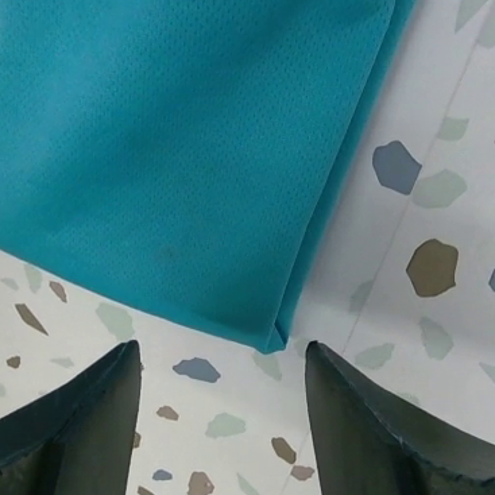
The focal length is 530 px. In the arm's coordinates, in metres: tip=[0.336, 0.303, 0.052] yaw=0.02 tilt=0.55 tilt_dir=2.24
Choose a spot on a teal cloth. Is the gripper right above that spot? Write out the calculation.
Teal cloth: pixel (139, 126)
Where the gripper would land: (246, 319)
Error right in the picture ~ -0.030 m
Error up in the picture ~ 0.058 m
Picture right, in the arm's axes = (cos(yaw), sin(yaw)) = (cos(0.02), sin(0.02)) = (1.000, 0.020)
Picture up, in the arm's axes = (-sin(yaw), cos(yaw)) = (-0.020, 1.000)
Move = error right * picture right + error up * picture up = -0.030 * (1.000, 0.020) + 0.058 * (-0.020, 1.000) = (-0.031, 0.057) m
Target = tip + move = (0.336, 0.303) + (-0.031, 0.057) = (0.305, 0.360) m
Distance to move = sqrt((-0.031)**2 + 0.057**2) = 0.065 m
Lined up (within 0.02 m)? 0.065 >= 0.02, so no
